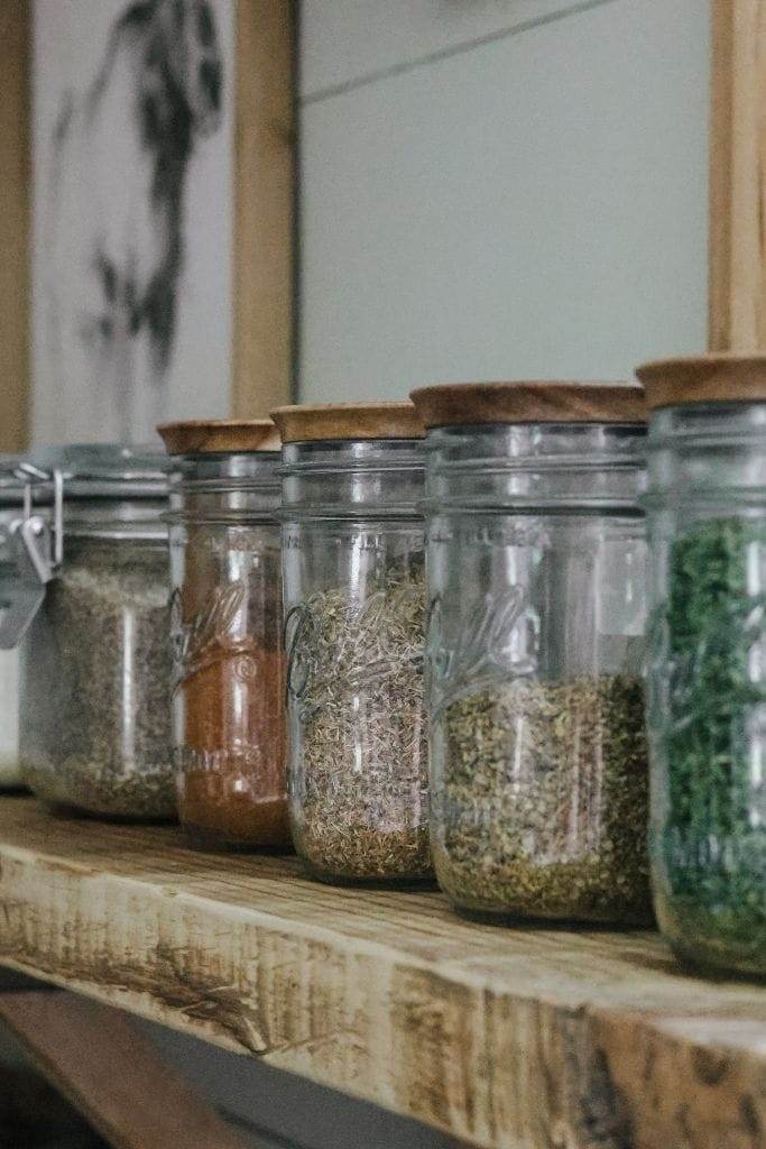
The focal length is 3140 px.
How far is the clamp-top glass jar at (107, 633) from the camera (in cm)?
124.6
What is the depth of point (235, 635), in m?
1.153
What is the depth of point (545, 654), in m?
0.982
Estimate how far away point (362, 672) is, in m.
1.064
